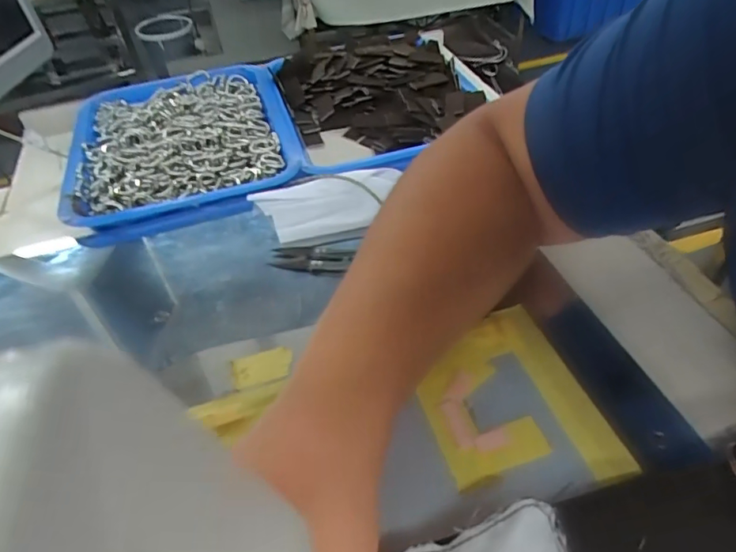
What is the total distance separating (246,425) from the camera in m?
0.312

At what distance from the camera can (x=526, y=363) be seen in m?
0.324

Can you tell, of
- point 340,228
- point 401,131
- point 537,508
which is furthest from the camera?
point 401,131

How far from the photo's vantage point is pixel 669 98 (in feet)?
0.823

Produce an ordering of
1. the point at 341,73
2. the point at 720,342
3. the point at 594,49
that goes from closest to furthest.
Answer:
the point at 594,49 < the point at 720,342 < the point at 341,73

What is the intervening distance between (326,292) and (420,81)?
0.313 m

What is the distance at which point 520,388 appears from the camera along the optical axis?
312 millimetres

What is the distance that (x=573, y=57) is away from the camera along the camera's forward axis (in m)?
0.311

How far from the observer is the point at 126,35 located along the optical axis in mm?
2202

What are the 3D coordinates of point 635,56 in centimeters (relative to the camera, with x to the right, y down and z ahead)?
(14.1, -11.6, 26.5)

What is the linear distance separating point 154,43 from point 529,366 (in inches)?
95.19

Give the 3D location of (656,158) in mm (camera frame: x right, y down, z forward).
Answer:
(158, -64, 274)

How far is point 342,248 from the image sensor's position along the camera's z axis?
413 mm

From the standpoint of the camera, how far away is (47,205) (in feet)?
1.749

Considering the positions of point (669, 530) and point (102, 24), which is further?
point (102, 24)

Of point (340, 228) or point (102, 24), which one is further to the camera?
point (102, 24)

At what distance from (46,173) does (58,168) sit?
0.013 metres

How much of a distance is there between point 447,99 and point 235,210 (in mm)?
256

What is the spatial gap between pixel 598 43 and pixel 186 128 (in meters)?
0.416

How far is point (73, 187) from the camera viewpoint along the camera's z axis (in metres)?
0.487

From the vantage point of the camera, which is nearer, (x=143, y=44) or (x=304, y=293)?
(x=304, y=293)

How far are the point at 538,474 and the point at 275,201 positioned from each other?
30.9 cm

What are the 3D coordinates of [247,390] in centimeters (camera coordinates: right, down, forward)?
(-7.8, 7.4, 32.8)
